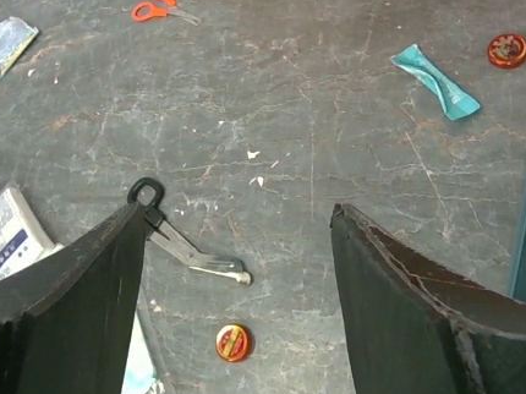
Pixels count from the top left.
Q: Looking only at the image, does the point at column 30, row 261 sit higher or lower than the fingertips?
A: Lower
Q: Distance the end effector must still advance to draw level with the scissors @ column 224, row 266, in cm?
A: Approx. 10.5 centimetres
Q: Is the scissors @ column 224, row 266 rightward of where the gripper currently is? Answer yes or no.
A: No
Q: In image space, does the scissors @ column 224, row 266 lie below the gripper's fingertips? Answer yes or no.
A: Yes
